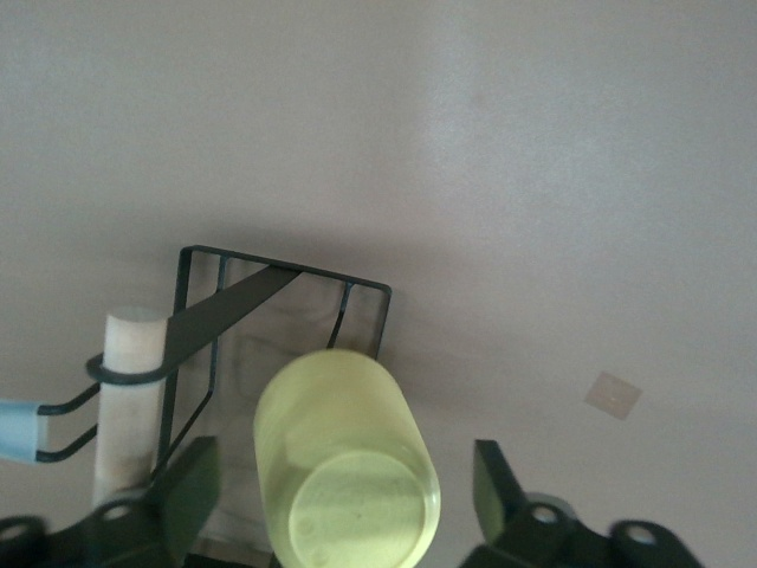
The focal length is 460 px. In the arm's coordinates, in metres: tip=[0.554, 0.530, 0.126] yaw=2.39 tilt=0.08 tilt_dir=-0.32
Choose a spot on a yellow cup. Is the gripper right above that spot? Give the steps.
Yellow cup: pixel (349, 456)
Going straight down, the gripper lands at: (351, 452)
Gap right in the image ≈ 0.002 m
Gap up in the image ≈ 0.006 m
Image right, in the arm's axes = (cos(yaw), sin(yaw)) = (cos(2.39), sin(2.39)) = (-0.731, 0.683)
Image up, in the arm's axes = (-sin(yaw), cos(yaw)) = (-0.683, -0.731)
Move = gap right × image right + gap up × image up = 0.002 × (-0.731, 0.683) + 0.006 × (-0.683, -0.731) = (-0.006, -0.003) m
Target = tip + move = (0.554, 0.530) + (-0.006, -0.003) = (0.548, 0.527) m
Length of the move = √((-0.006)² + (-0.003)²) = 0.007 m
Lined up (within 0.02 m)? 0.007 < 0.02, so yes
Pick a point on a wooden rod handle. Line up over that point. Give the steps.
Wooden rod handle: pixel (131, 389)
Going straight down, the gripper lands at: (351, 452)
Gap right in the image ≈ -0.045 m
Gap up in the image ≈ 0.043 m
Image right, in the arm's axes = (cos(yaw), sin(yaw)) = (cos(2.39), sin(2.39)) = (-0.731, 0.683)
Image up, in the arm's axes = (-sin(yaw), cos(yaw)) = (-0.683, -0.731)
Move = gap right × image right + gap up × image up = -0.045 × (-0.731, 0.683) + 0.043 × (-0.683, -0.731) = (0.004, -0.062) m
Target = tip + move = (0.554, 0.530) + (0.004, -0.062) = (0.558, 0.468) m
Length of the move = √(0.004² + (-0.062)²) = 0.062 m
Lined up to begin with (within 0.02 m)? 0.062 ≥ 0.02, so no
